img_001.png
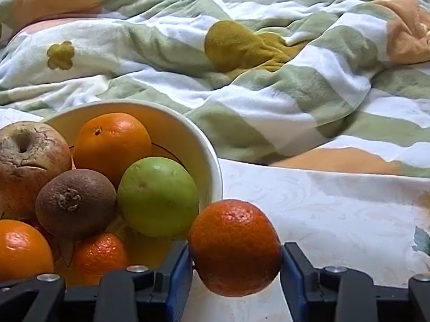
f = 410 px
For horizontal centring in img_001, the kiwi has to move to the right.
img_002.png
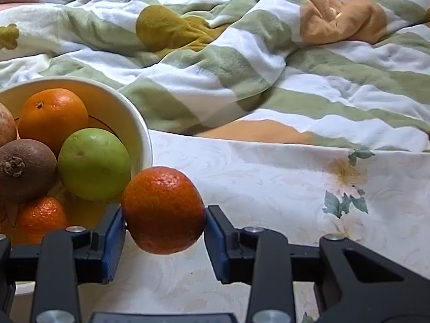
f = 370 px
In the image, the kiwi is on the left.
